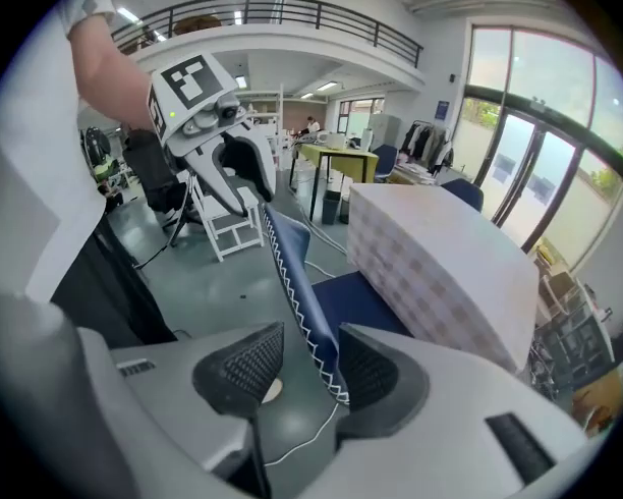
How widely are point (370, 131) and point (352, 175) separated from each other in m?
0.55

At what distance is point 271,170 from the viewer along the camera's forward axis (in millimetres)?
198

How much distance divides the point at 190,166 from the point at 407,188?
2.397 feet

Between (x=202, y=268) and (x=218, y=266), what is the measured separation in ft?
0.49

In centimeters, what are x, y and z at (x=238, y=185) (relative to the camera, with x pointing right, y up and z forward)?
(-125.3, 109.4, 240.1)

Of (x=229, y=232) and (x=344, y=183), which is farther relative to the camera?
(x=344, y=183)

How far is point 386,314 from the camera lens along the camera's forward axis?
0.47 metres

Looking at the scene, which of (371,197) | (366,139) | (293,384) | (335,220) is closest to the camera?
(371,197)

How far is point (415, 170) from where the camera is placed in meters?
2.43

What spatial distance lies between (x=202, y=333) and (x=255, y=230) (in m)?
1.03

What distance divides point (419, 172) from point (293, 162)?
92.26 inches

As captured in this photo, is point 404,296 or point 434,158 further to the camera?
point 434,158

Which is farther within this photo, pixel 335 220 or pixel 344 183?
pixel 344 183

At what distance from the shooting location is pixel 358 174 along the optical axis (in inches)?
62.80

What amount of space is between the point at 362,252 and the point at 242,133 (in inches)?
19.59

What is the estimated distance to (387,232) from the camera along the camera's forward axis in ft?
1.32

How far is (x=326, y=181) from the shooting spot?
2.63 meters

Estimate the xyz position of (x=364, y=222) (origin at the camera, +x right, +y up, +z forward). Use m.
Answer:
(0.177, 0.090, 0.489)

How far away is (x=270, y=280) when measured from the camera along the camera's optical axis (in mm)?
1083

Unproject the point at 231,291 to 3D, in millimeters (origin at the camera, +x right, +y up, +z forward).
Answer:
(-561, -296, 992)

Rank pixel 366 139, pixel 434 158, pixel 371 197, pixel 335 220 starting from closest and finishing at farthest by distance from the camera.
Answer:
pixel 371 197
pixel 366 139
pixel 335 220
pixel 434 158

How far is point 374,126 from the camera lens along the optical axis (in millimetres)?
3693

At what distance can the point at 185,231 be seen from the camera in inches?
56.65
